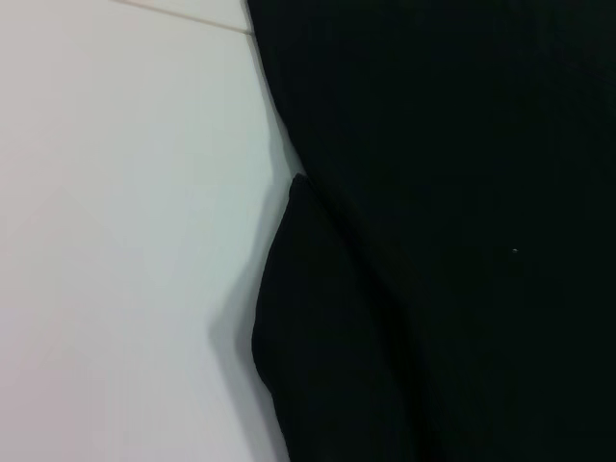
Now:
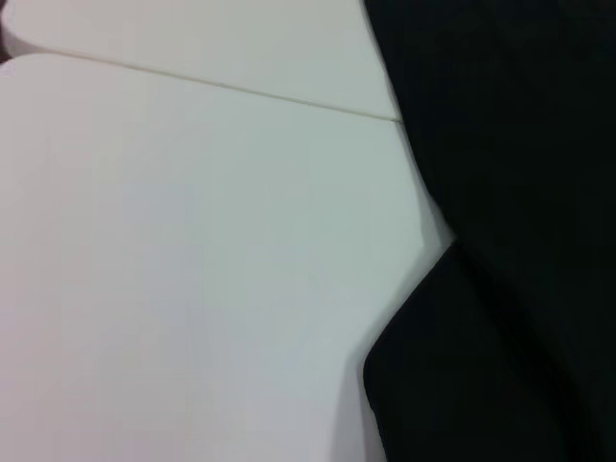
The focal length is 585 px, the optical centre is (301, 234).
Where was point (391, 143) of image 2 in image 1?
[241, 57]
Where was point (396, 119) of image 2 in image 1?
[247, 31]
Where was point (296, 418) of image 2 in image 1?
[108, 345]
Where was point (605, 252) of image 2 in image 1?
[454, 173]
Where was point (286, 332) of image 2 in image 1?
[102, 255]
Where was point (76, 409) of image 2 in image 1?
out of view
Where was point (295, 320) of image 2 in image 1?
[115, 241]
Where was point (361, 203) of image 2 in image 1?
[202, 118]
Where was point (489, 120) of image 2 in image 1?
[348, 39]
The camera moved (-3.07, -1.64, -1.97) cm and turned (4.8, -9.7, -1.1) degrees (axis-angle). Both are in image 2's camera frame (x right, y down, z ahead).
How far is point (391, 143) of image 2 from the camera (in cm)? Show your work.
Match in image 1: (241, 57)
Lens distortion: small
Without the rotation = (241, 57) rotated by (-4.8, 9.7, 1.1) degrees = (343, 110)
Parallax in x = 343 − 391 = -48 px
Pixels from centre = 343 − 301 = 42 px
Depth = (focal length × move right − pixels from centre × move ahead) / parallax = (585 × (-3.07) − 42 × (-1.97)) / (-48) = (-1795.95 − (-82.74)) / (-48) = -1713.21 / (-48) = 35.7 cm
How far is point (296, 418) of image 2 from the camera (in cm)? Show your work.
Match in image 1: (108, 345)
Lens distortion: small
Without the rotation = (108, 345) rotated by (-4.8, 9.7, 1.1) degrees = (208, 388)
Parallax in x = 208 − 296 = -88 px
Pixels from centre = 208 − 301 = -93 px
Depth = (focal length × move right − pixels from centre × move ahead) / parallax = (585 × (-3.07) − (-93) × (-1.97)) / (-88) = (-1795.95 − 183.21) / (-88) = -1979.16 / (-88) = 22.5 cm
